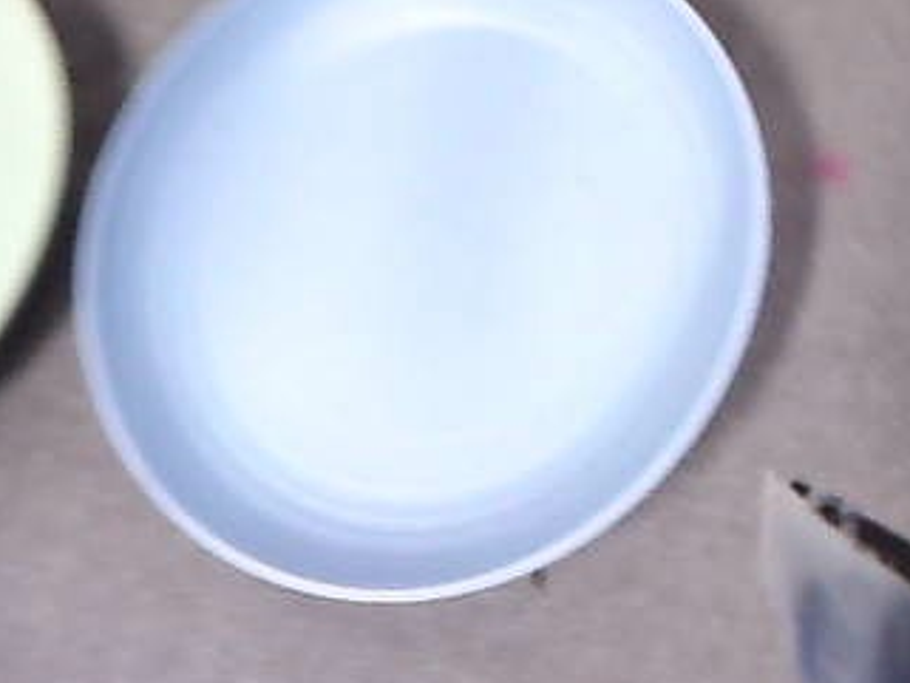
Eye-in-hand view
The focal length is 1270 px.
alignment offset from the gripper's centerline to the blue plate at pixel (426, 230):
right by 0.017 metres, down by 0.056 metres
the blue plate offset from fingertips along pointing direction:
0.240 metres
